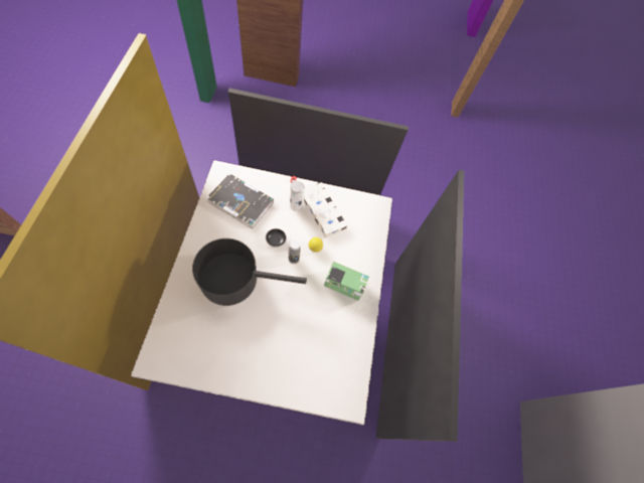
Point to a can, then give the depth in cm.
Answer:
[296, 195], 140.5 cm

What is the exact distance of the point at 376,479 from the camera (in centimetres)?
166.9

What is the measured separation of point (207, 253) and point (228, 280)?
0.12 m

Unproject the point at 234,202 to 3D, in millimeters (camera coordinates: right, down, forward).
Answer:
(-323, -144, 1467)

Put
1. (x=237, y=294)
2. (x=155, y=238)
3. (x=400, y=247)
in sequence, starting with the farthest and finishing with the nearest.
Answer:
1. (x=400, y=247)
2. (x=155, y=238)
3. (x=237, y=294)

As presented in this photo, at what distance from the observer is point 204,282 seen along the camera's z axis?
4.416 ft

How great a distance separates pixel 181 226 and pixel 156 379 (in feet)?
2.35

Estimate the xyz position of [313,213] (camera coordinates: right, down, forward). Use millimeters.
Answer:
(-32, -103, 1476)

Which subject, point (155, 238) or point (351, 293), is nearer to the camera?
point (351, 293)

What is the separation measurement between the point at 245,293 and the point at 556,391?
1.61 m

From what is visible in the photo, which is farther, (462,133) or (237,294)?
(462,133)

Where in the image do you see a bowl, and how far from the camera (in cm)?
[276,237], 144.6 cm

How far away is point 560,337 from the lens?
2.03m

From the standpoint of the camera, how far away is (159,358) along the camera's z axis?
4.030 feet

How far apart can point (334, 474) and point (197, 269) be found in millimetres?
1062

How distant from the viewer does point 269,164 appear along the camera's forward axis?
1.98m

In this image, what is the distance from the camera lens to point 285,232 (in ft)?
4.72

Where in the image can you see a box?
(346, 281)

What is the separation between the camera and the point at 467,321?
2.02 meters

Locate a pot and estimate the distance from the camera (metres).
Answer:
(230,272), 1.371 metres

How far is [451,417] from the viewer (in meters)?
1.01
